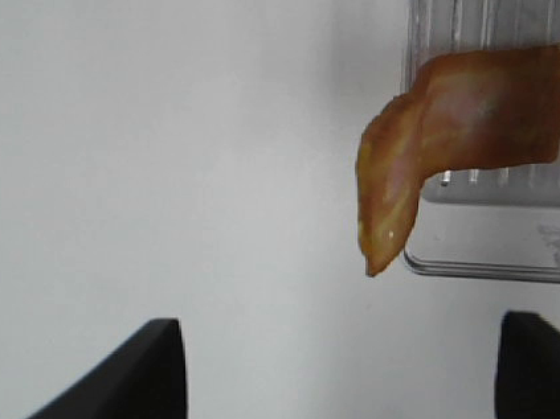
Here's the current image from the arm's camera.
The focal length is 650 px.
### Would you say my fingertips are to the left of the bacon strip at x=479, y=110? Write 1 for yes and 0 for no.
1

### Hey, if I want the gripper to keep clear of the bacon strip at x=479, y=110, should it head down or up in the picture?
Down

